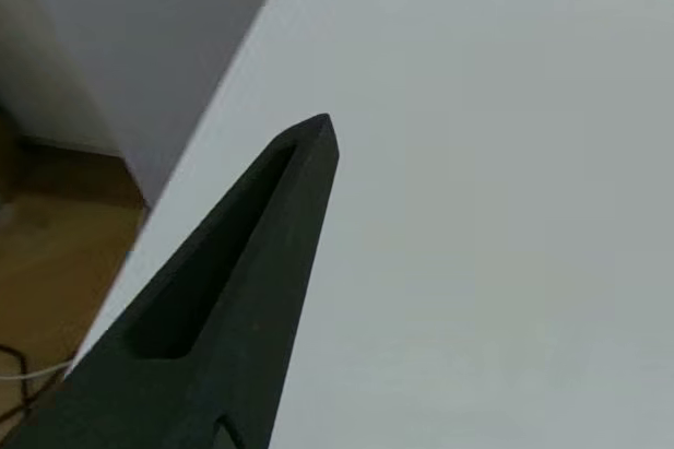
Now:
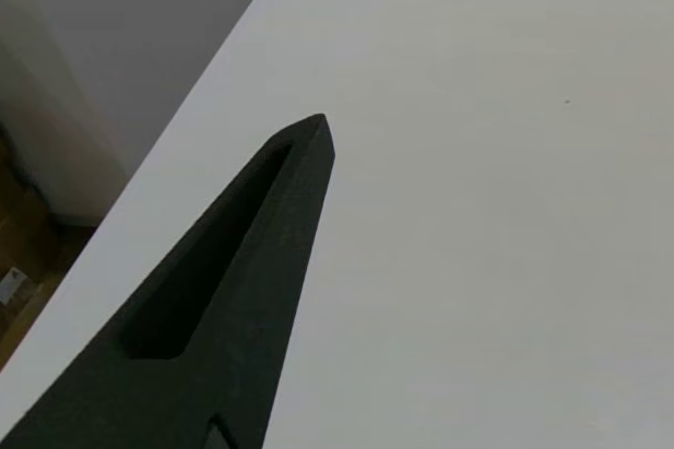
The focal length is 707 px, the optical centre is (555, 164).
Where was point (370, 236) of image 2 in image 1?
[346, 316]
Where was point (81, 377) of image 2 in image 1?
on the gripper
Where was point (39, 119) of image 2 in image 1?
[13, 52]
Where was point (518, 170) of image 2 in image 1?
[478, 255]
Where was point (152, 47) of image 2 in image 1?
[132, 5]
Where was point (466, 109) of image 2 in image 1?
[437, 185]
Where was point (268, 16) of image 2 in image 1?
[258, 62]
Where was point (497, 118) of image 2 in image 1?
[464, 196]
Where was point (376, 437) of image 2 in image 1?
out of view
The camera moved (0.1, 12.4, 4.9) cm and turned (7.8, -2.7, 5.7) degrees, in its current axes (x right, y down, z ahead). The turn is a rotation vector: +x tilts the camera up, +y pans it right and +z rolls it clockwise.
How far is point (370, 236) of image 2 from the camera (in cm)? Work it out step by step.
In image 1: (346, 316)
Lens distortion: small
Corrected for the turn = (346, 316) rotated by (-7.8, 2.7, -5.7) degrees = (395, 437)
Disparity in y = 437 - 236 = 201 px
Pixels from centre = 437 - 164 = 273 px
Depth = (focal length × move down - pixels from centre × move ahead) / disparity = (707 × 12.4 - 273 × 4.9) / 201 = (8766.8 - 1337.7) / 201 = 7429.1 / 201 = 37.0 cm
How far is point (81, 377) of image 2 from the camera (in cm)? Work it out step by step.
In image 1: it moves with the camera, so can't triangulate
Estimated depth ≈ 7.0 cm
